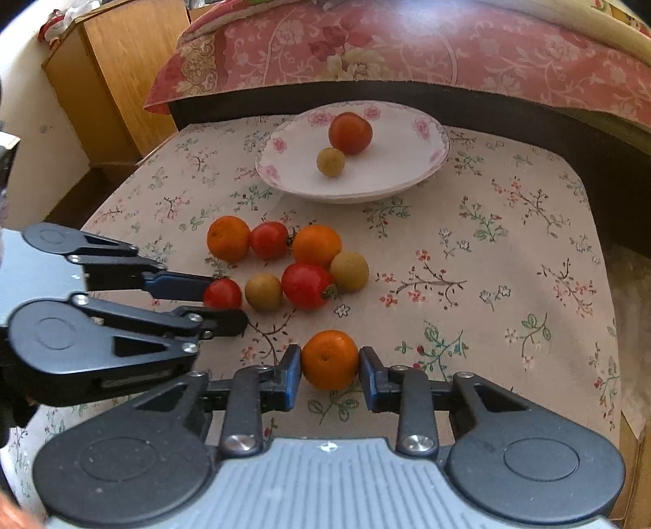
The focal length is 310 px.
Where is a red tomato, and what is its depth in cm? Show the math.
Location: (269, 236)
Edges: (269, 221), (269, 260)
Span in the image = 260 − 221 = 39 px
True span ≈ 2.9 cm
Distance = focal length × true span / span in the image = 310 × 2.9 / 39 = 23.1 cm
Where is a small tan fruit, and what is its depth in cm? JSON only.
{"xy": [330, 160], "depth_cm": 25.5}
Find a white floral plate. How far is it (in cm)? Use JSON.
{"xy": [410, 145], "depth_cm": 27.5}
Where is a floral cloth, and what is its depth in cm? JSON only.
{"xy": [489, 280], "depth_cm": 18.8}
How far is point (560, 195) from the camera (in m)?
0.219
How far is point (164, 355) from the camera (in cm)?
11.4
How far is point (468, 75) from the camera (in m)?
0.246
